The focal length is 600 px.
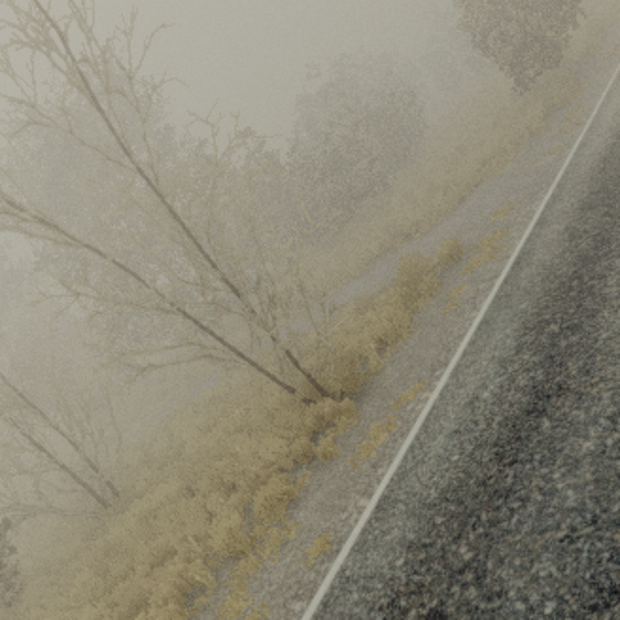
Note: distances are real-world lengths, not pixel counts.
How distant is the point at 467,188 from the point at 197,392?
11.3 m

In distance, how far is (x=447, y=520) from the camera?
18.8 ft

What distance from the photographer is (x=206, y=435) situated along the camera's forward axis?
45.8ft

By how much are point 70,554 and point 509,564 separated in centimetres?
1034

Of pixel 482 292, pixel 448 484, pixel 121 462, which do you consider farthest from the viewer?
pixel 121 462

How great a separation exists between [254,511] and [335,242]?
609 inches

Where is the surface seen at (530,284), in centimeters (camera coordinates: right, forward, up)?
(324, 898, 36)

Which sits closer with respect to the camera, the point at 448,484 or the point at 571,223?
the point at 448,484

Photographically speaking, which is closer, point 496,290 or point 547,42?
point 496,290

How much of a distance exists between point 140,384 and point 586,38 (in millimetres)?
24945

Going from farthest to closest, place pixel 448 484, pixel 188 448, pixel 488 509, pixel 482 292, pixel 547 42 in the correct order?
1. pixel 547 42
2. pixel 188 448
3. pixel 482 292
4. pixel 448 484
5. pixel 488 509

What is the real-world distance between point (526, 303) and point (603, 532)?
15.0 ft

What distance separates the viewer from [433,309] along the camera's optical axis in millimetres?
11528

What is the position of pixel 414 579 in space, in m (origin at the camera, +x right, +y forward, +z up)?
(0.94, 5.36, -2.42)

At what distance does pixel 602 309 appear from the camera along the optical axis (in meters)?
6.96

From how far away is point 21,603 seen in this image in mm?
12127

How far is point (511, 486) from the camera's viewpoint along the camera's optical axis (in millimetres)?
5486

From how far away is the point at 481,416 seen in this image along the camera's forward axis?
22.5 ft

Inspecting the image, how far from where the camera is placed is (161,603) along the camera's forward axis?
832 cm

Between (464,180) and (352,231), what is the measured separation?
20.2 ft

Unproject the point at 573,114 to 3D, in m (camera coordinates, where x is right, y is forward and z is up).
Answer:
(7.07, 16.49, 5.22)

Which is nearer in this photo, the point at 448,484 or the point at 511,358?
the point at 448,484

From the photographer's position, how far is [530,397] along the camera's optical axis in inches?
255
